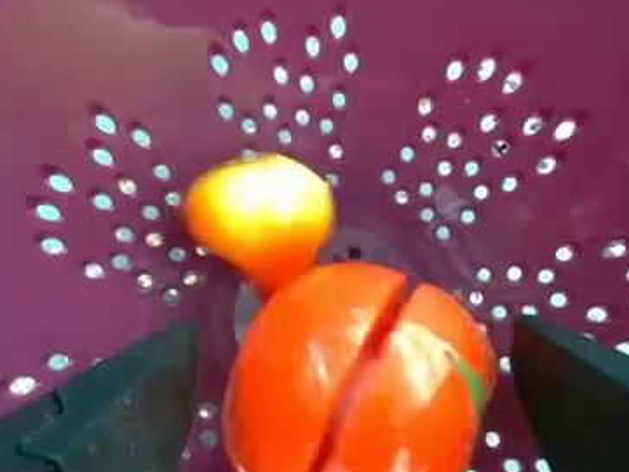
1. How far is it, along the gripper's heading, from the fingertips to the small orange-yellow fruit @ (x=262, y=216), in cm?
Only counting the approach direction, the small orange-yellow fruit @ (x=262, y=216) is forward of the fingertip plane by 1.9 centimeters.
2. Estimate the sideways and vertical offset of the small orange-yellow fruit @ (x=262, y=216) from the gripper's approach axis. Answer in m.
To center the small orange-yellow fruit @ (x=262, y=216) on the tool axis, the gripper moves 0.022 meters left and 0.020 meters up.
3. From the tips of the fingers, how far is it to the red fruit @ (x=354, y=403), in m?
Straight-line range from the fingertips to the red fruit @ (x=354, y=403): 0.018 meters.
